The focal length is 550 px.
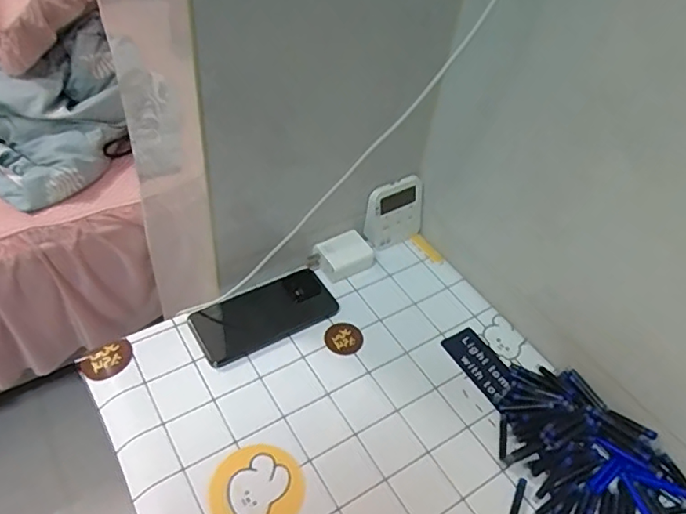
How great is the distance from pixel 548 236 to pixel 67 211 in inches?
33.58

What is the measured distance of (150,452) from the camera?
0.481m

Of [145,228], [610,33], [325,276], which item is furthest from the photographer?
[145,228]

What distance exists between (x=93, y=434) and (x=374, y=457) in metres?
1.049

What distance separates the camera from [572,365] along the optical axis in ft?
1.875

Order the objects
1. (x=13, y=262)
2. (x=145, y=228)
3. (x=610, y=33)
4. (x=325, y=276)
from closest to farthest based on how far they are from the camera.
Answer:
1. (x=610, y=33)
2. (x=325, y=276)
3. (x=13, y=262)
4. (x=145, y=228)

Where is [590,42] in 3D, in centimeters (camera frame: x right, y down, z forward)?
(19.2, -16.6, 42.7)

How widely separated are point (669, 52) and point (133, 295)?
1.020 m

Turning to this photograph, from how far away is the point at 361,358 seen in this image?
1.865 feet

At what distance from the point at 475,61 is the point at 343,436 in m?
0.375

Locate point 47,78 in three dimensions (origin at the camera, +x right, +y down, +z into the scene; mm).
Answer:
(-593, -358, 1100)

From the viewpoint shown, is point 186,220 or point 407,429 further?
point 186,220

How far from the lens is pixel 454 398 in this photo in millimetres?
546

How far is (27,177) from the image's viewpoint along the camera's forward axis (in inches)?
39.86

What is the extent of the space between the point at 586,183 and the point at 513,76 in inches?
4.51

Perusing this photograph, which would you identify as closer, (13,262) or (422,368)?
(422,368)

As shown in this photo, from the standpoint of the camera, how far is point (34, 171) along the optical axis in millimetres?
1007

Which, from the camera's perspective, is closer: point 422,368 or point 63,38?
point 422,368

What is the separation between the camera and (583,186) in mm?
483

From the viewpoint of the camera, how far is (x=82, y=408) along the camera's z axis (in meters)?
1.298

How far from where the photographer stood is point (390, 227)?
0.675 metres

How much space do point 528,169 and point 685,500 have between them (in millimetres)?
326

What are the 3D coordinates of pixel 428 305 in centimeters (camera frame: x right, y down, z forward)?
(9.8, 5.6, 62.7)
